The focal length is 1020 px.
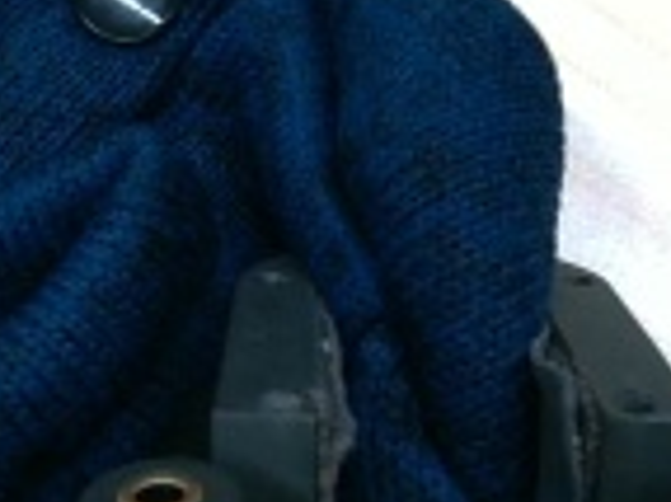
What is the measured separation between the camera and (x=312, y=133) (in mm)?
91

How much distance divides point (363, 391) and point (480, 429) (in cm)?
1.0

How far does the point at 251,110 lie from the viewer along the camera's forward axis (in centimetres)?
9.5

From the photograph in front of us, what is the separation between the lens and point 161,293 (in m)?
0.09

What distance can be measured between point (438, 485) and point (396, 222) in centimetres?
2.2

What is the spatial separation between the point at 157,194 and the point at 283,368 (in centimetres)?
2.2

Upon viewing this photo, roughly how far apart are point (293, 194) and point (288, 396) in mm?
23

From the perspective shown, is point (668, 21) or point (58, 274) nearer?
point (58, 274)

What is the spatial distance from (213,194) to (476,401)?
3.2 centimetres

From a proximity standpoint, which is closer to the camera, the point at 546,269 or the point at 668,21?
the point at 546,269

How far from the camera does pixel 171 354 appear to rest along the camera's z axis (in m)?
0.09

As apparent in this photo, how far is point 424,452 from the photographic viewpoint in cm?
8.2

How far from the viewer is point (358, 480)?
8.2 cm

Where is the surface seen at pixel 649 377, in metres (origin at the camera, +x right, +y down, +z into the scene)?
(0.023, 0.010, 0.076)

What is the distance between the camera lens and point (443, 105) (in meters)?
0.09

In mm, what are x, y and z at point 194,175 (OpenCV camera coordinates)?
(-13, -7, 95)

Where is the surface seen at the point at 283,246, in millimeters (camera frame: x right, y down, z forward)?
(-5, 0, 95)

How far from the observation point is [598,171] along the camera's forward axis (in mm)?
129

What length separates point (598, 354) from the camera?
3.12 inches

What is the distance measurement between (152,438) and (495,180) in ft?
0.12
